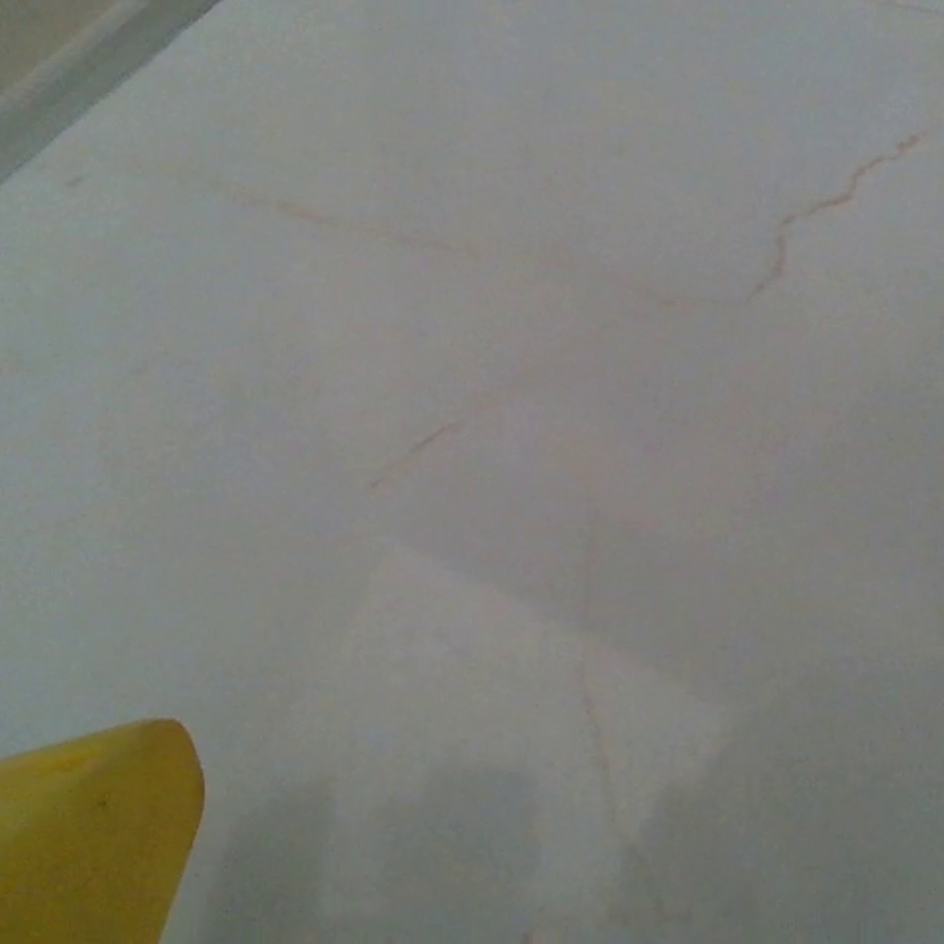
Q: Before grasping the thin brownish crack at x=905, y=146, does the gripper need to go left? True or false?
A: false
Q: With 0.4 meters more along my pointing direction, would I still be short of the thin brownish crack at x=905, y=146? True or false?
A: false
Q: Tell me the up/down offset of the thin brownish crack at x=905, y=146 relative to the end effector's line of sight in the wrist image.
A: Approximately 0.059 meters up.
